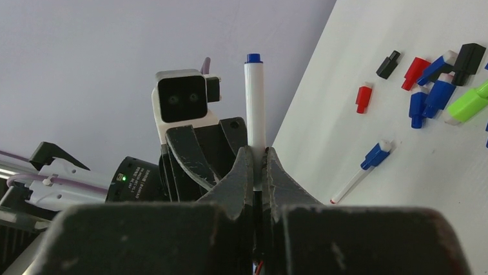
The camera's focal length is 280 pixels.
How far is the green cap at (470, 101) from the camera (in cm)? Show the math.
Real size ≈ 1.6 cm
Endpoints: (464, 94), (478, 111)
Size in the image = √((478 − 464)² + (111 − 94)²) = 22 px
Depth = focal length × real size / size in the image = 280 × 1.6 / 22 = 20.4 cm
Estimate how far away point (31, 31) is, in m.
0.642
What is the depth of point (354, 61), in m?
0.441
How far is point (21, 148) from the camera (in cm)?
74.8
